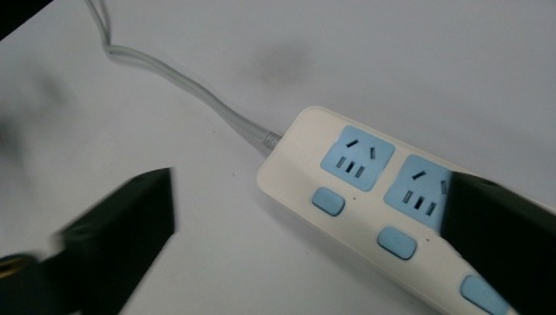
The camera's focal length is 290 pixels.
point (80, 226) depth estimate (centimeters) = 6
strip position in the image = (357, 197)
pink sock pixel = Pink sock not found.
